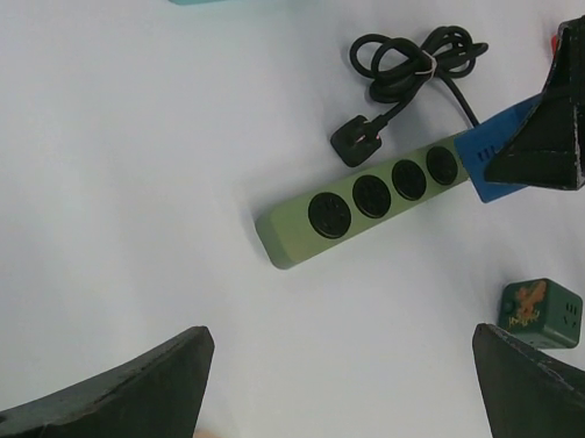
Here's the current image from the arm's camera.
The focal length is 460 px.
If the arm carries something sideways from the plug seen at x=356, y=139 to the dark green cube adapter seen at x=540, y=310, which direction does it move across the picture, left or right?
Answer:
Right
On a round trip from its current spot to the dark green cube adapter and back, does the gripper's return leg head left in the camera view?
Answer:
Yes
